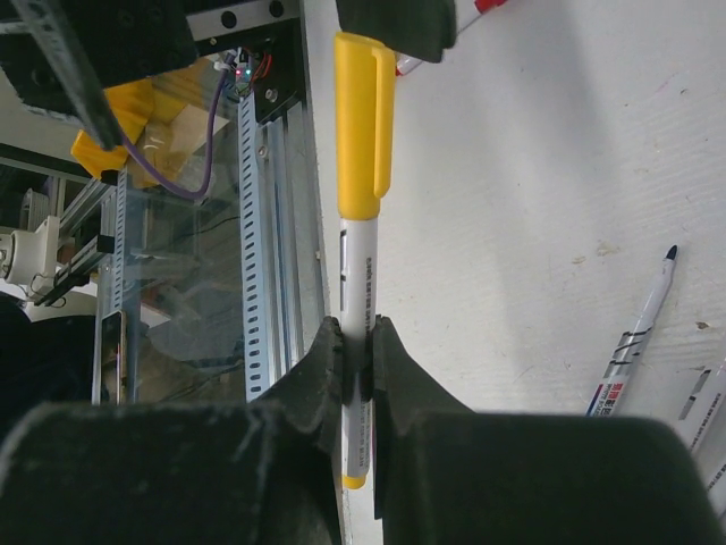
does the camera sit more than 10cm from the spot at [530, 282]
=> Yep
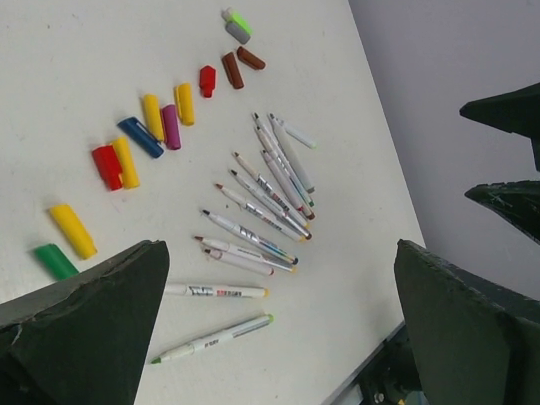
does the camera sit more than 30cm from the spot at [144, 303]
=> Nope
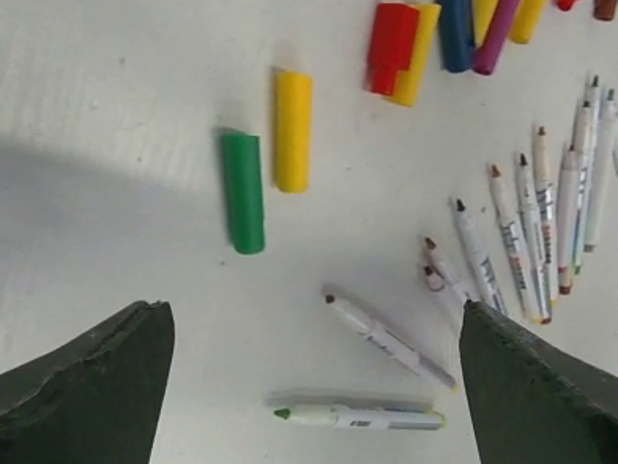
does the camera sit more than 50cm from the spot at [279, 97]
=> Nope
